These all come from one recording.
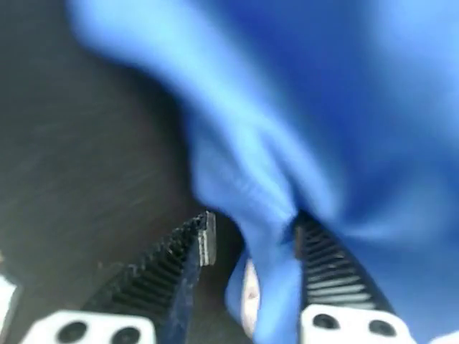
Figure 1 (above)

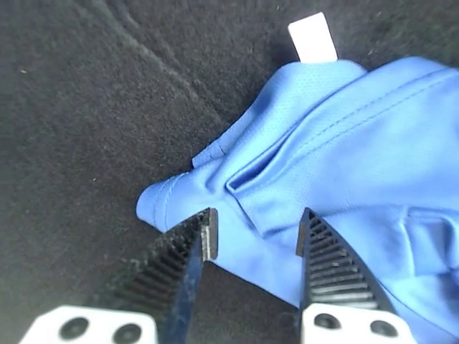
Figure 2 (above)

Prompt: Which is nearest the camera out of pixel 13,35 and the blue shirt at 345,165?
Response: blue shirt at 345,165

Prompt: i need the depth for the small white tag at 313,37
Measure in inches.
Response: 5.8

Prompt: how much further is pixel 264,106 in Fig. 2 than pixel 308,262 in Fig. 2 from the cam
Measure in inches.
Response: 1.6

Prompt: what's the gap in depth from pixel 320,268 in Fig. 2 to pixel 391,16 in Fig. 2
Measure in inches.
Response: 2.0

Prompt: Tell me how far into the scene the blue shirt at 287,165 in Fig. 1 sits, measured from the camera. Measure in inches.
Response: 5.1

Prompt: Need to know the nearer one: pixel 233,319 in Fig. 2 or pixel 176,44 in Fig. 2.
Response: pixel 176,44 in Fig. 2

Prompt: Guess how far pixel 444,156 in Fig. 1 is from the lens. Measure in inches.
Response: 4.6

